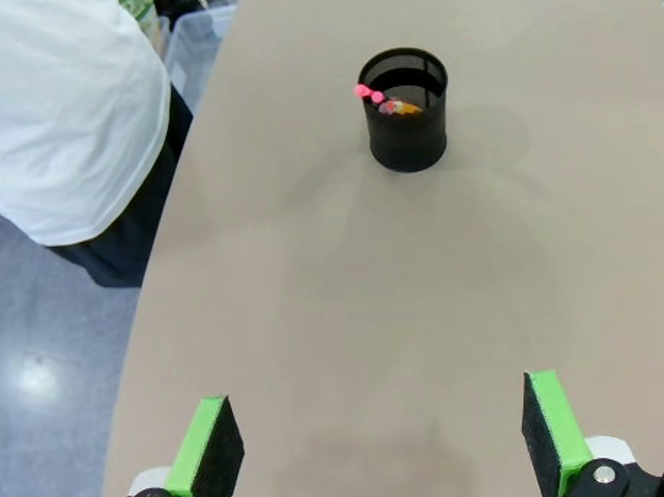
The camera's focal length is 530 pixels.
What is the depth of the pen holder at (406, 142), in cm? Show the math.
True size ≈ 12.4 cm
Edges: (403, 48), (403, 171)
Apparent size = 171 − 48 = 123 px
Distance from the camera = focal length × true size / apparent size = 530 × 12.4 / 123 = 53.4 cm
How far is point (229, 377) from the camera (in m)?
0.48
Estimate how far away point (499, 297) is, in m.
0.48
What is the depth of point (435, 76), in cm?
48.2
